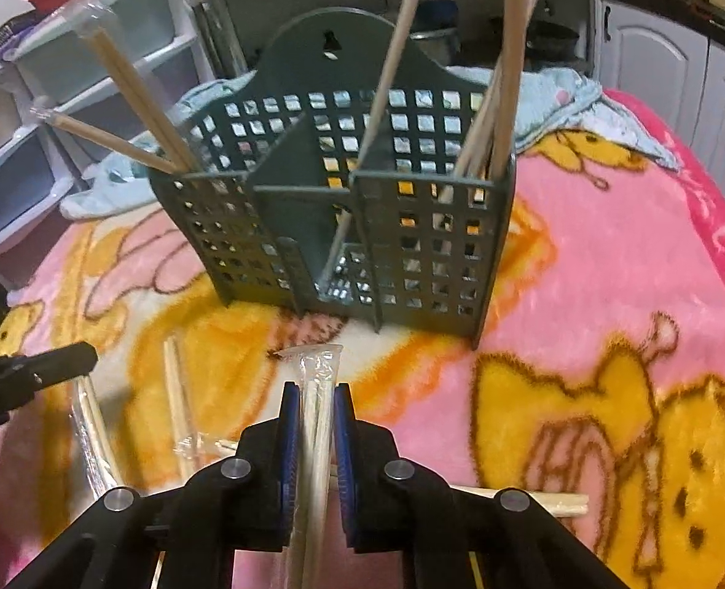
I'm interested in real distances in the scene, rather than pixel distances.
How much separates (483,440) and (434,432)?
26mm

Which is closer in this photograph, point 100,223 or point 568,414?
point 568,414

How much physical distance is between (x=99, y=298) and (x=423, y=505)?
1.068 ft

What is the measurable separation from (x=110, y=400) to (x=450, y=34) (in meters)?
0.925

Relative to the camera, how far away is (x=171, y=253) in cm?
29.7

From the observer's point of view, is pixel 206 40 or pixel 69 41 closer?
pixel 69 41

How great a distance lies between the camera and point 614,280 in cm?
21.7

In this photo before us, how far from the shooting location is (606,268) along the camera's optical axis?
0.738 feet

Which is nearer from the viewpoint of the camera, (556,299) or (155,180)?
(155,180)

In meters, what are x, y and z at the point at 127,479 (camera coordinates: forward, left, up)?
(0.171, 0.135, -0.111)

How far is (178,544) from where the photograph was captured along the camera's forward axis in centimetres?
5.0

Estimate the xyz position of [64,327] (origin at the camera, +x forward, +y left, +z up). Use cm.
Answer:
(26.2, 26.7, -2.9)

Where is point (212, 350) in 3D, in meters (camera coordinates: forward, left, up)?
(0.226, 0.095, -0.036)

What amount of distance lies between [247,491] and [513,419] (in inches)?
5.81

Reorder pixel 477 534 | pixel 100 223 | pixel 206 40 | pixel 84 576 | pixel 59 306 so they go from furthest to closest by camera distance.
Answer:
1. pixel 206 40
2. pixel 100 223
3. pixel 59 306
4. pixel 477 534
5. pixel 84 576

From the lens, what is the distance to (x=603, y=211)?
262mm

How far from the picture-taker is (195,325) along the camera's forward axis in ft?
0.793

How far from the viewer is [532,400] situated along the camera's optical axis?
179 millimetres

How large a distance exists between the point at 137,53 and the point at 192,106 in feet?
0.641

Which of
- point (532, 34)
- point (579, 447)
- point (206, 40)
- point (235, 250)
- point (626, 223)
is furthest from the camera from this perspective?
point (532, 34)

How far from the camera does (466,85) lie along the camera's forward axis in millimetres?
164

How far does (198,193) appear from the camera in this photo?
6.82 inches

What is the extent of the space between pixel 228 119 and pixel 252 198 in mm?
90
